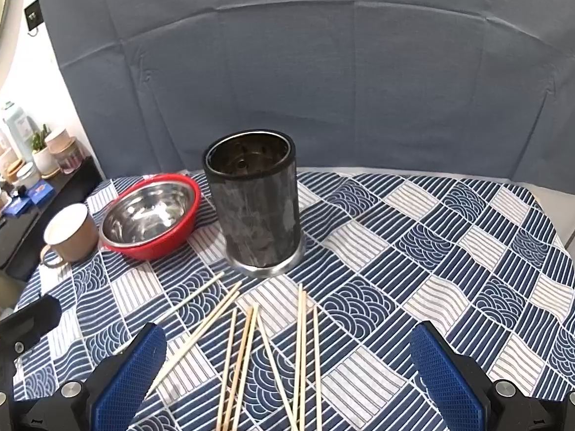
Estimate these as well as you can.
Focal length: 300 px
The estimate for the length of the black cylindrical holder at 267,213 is 19.4 cm.
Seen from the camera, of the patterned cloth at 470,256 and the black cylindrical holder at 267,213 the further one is the patterned cloth.
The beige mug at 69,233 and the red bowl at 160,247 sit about 18.6 cm from each other.
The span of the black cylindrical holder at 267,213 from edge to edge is 9.5 cm.
